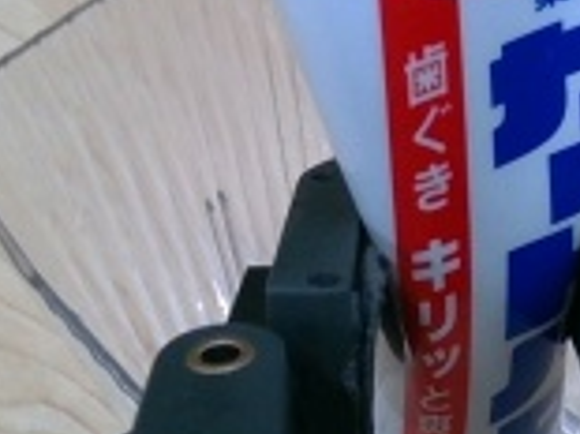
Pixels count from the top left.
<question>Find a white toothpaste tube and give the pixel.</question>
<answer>[495, 87]</answer>
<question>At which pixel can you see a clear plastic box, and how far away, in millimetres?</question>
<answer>Not in view</answer>
